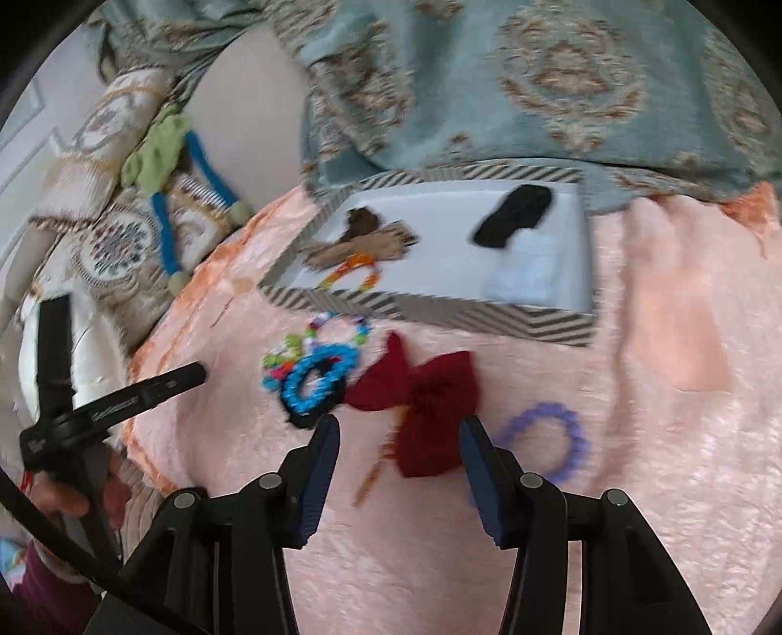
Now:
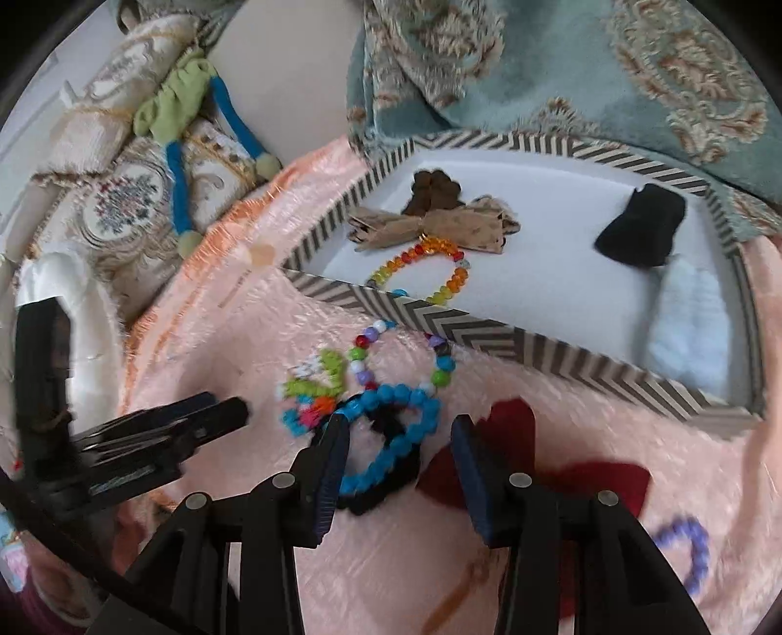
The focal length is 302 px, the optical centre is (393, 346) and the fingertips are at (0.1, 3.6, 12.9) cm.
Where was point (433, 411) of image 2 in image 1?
[353, 356]
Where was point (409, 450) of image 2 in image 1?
[339, 377]
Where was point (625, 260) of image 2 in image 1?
[491, 245]
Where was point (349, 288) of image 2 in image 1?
[301, 291]
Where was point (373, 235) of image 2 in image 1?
[318, 259]
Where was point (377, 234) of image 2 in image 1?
[321, 258]
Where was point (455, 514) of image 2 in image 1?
[373, 415]
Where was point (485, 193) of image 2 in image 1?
[396, 219]
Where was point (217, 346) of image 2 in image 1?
[211, 353]
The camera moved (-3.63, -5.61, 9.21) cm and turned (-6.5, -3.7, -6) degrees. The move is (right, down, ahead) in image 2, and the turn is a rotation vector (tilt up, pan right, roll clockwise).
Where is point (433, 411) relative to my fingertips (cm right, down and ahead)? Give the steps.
Same point in image 1: (353, 356)
Lens distortion: small
Corrected for the turn = (353, 356) rotated by (6.5, 3.7, 6) degrees = (374, 319)
Parallax in y = 319 - 411 = -92 px
Pixels from centre = 319 - 346 = -27 px
Depth = (focal length × move down - pixels from centre × move ahead) / parallax = (302 × (-5.61) - (-27) × 9.21) / (-92) = (-1694.22 - (-248.67)) / (-92) = -1445.55 / (-92) = 15.7 cm
Right of the camera = (x - centre x) × depth / focal length = (433 - 393) × 15.7 / 302 = 2.1 cm
Down from the camera = (y - centre y) × depth / focal length = (411 - 346) × 15.7 / 302 = 3.4 cm
From the fingertips = (right, down, depth) - fingertips = (2.1, 3.4, 15.7) - (0.1, 3.6, 12.9) = (2.0, -0.2, 2.8) cm
Would the fingertips close on that exact spot? no
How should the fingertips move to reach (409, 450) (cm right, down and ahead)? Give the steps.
Same point in image 1: (339, 377)
Lens distortion: small
Corrected for the turn = (339, 377) rotated by (6.5, 3.7, 6) degrees = (358, 338)
Parallax in y = 338 - 450 = -112 px
Pixels from centre = 338 - 346 = -8 px
Depth = (focal length × move down - pixels from centre × move ahead) / parallax = (302 × (-5.61) - (-8) × 9.21) / (-112) = (-1694.22 - (-73.68)) / (-112) = -1620.54 / (-112) = 14.5 cm
Right of the camera ≈ 0.8 cm
Down from the camera ≈ 5.2 cm
From the fingertips = (right, down, depth) - fingertips = (0.8, 5.2, 14.5) - (0.1, 3.6, 12.9) = (0.7, 1.6, 1.6) cm
Would the fingertips close on that exact spot? no
